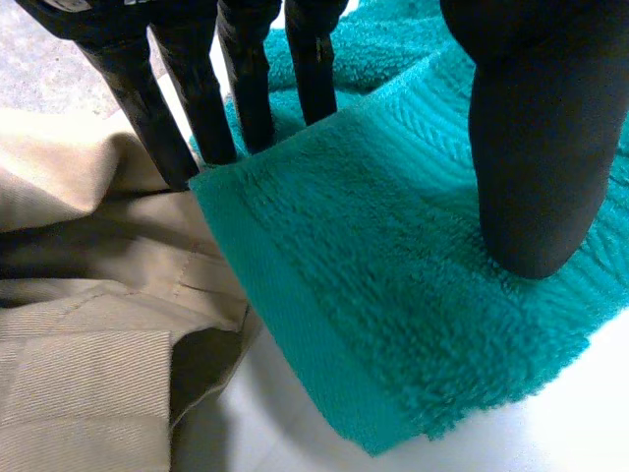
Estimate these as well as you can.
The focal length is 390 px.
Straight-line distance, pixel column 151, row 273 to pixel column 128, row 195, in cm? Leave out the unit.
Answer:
3.6
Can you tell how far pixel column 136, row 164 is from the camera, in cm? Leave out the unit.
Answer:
15.5
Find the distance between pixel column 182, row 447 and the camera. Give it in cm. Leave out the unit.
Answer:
13.3
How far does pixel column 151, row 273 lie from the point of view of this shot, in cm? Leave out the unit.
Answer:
16.8
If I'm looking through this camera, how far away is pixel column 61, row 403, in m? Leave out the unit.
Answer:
0.083
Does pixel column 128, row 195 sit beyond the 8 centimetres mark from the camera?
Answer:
Yes
